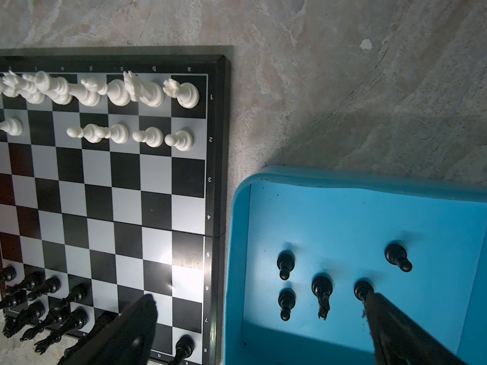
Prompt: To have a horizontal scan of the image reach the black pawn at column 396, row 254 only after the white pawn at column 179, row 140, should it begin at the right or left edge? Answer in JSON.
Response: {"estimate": "left"}

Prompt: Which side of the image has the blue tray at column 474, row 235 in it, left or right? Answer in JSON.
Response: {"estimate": "right"}

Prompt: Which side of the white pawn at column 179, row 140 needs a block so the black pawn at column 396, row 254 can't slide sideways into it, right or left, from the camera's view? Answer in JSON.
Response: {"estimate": "right"}

